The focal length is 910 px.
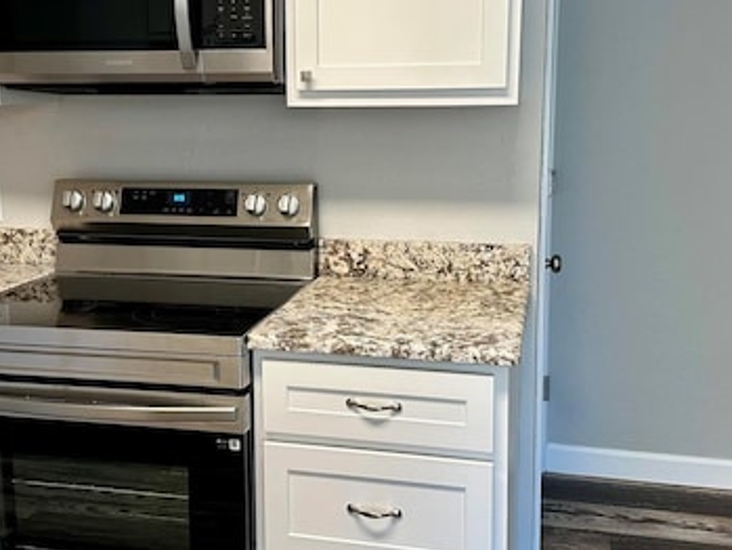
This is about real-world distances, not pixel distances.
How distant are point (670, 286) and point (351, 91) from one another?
1.56 meters

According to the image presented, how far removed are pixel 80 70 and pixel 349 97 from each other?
64 cm

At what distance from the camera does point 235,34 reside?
6.67 ft

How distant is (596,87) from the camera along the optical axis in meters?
3.04

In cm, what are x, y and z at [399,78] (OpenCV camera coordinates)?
(7, -44, 204)

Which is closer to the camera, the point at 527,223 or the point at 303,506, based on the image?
the point at 303,506

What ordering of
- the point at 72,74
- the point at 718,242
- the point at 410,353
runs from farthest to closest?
the point at 718,242
the point at 72,74
the point at 410,353

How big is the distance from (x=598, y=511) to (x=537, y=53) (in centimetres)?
160

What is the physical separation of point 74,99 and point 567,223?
1.67 metres

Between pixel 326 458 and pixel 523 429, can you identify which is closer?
pixel 326 458

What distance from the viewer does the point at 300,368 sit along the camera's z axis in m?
1.86

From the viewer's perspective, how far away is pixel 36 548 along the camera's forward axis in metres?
2.05

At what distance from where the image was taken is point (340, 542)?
6.29 ft

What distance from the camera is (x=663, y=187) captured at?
3.06 meters

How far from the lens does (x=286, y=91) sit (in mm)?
2135

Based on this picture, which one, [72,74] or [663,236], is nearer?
[72,74]

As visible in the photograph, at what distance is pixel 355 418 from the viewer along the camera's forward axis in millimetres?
1856

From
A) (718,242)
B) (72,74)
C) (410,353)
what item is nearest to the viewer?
(410,353)

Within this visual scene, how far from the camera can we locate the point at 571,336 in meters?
3.23

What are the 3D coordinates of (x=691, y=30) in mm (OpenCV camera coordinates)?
(1039, -786, 2948)

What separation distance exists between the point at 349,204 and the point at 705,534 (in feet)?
5.17

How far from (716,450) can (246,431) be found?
1.98 meters

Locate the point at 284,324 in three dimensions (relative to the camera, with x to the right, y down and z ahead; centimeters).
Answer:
(-17, 10, 190)
